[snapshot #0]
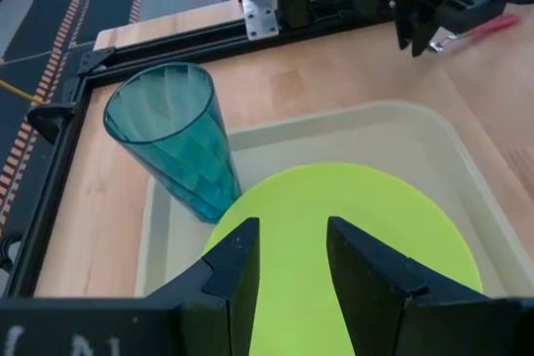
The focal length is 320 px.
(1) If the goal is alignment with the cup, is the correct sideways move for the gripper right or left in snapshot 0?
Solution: Left.
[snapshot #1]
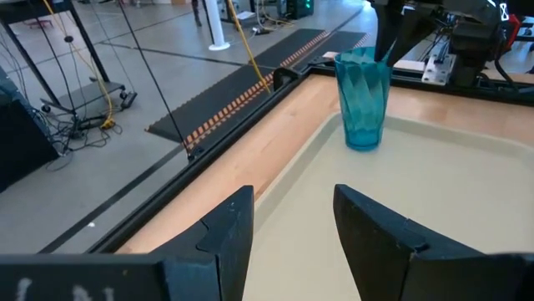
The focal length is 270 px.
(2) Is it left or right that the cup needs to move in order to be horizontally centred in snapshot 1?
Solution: Left.
